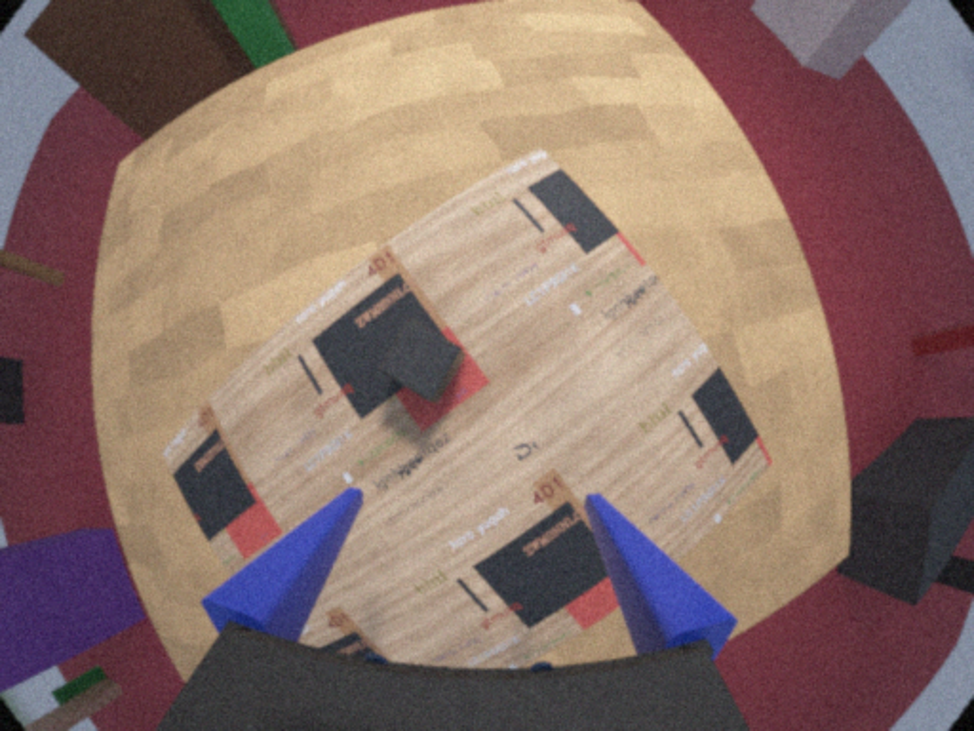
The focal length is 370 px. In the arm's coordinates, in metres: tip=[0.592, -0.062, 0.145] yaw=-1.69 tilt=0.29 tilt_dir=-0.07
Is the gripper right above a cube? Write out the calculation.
Cube: at (423, 360)
Going straight down, the gripper lands at: (480, 461)
Offset right in the image ≈ -0.036 m
Offset up in the image ≈ 0.069 m
Image right, in the arm's axes = (cos(yaw), sin(yaw)) = (cos(-1.69), sin(-1.69)) = (-0.119, -0.993)
Image up, in the arm's axes = (-sin(yaw), cos(yaw)) = (0.993, -0.119)
Move = offset right · image right + offset up · image up = -0.036 · (-0.119, -0.993) + 0.069 · (0.993, -0.119) = (0.073, 0.028) m
Target = tip + move = (0.592, -0.062) + (0.073, 0.028) = (0.665, -0.034) m
Distance to move = √(0.073² + 0.028²) = 0.078 m
Lined up (within 0.02 m)? 0.078 ≥ 0.02, so no
